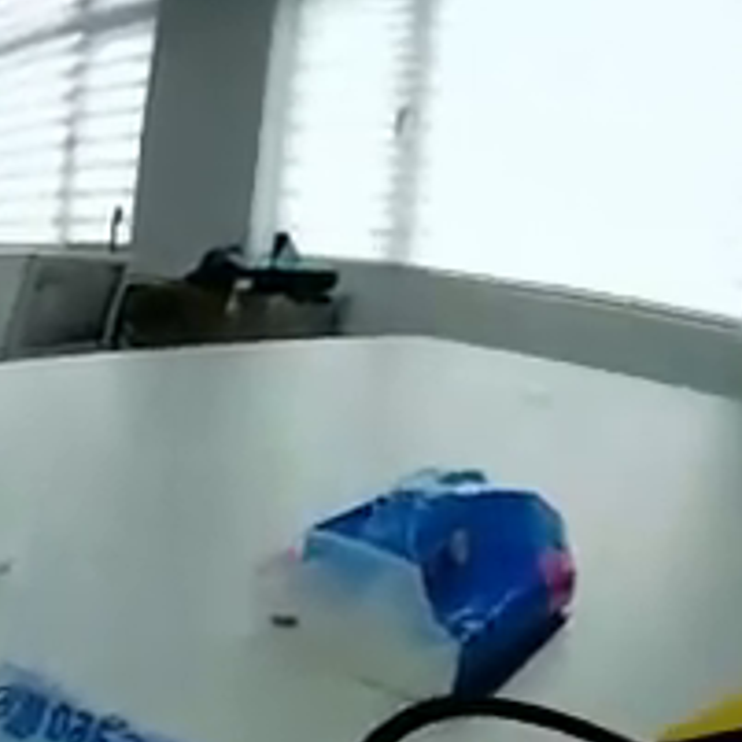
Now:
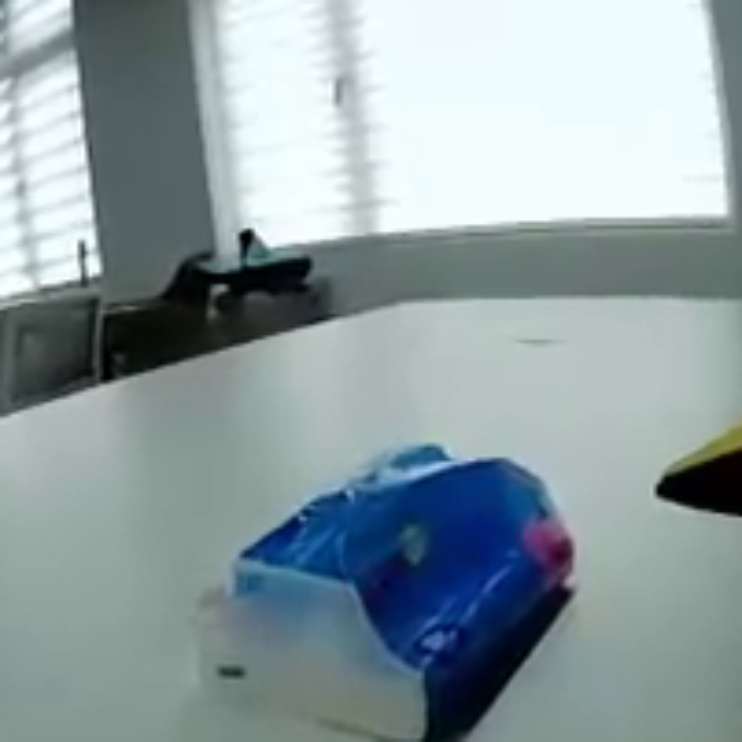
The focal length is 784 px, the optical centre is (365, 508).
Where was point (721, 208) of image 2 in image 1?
[739, 311]
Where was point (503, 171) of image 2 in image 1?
[540, 232]
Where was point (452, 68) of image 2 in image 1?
[514, 123]
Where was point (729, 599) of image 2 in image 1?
[687, 653]
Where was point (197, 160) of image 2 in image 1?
[249, 155]
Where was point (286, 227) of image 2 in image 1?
[320, 238]
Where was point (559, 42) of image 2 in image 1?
[621, 121]
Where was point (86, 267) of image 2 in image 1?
[116, 233]
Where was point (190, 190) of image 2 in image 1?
[235, 182]
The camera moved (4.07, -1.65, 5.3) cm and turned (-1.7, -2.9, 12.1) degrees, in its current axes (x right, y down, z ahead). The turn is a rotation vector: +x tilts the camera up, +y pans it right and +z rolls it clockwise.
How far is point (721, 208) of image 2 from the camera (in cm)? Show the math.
In image 1: (739, 311)
Lens distortion: too large to triangulate
Depth by eye: about 185.5 cm
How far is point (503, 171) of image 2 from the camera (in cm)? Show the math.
In image 1: (540, 232)
Lens distortion: too large to triangulate
Depth by eye: about 212.2 cm
